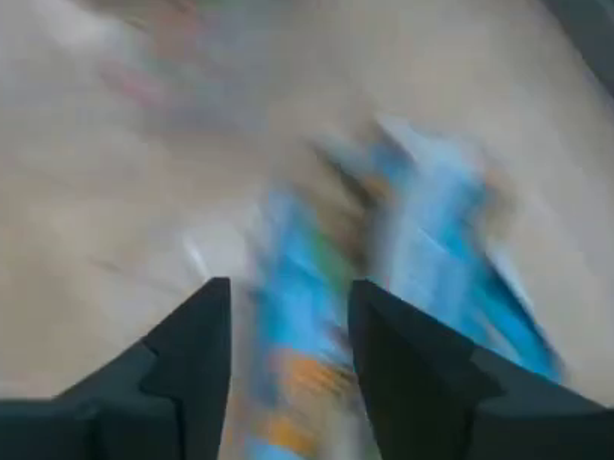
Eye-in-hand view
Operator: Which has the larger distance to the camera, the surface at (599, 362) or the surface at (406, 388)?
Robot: The surface at (599, 362).
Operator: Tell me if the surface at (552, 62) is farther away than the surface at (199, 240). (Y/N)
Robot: Y.
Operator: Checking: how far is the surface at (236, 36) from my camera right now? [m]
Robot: 0.210 metres.
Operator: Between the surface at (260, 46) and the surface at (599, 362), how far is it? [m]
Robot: 0.190 metres.
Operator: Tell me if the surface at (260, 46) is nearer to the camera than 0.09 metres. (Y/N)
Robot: N.
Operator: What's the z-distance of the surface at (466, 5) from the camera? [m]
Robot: 0.230 metres.
